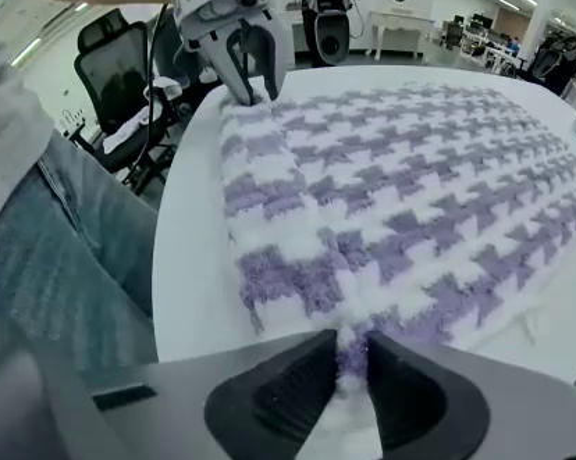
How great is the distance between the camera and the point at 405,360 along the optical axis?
0.06m

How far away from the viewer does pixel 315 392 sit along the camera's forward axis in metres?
0.08

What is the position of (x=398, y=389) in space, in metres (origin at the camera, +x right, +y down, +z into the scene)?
(0.041, 0.066, 0.064)

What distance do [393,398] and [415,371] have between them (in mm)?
25

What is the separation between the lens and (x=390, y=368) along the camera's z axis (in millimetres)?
72

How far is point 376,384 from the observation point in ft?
0.27

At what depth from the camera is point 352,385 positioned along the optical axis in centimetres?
9.3

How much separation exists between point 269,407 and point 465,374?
0.07m

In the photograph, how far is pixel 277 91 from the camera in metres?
0.25

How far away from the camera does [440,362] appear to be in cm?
5.5

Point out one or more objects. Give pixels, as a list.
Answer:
- towel (404,209)

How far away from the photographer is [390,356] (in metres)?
0.07

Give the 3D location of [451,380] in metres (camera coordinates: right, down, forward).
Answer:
(0.048, 0.049, 0.044)
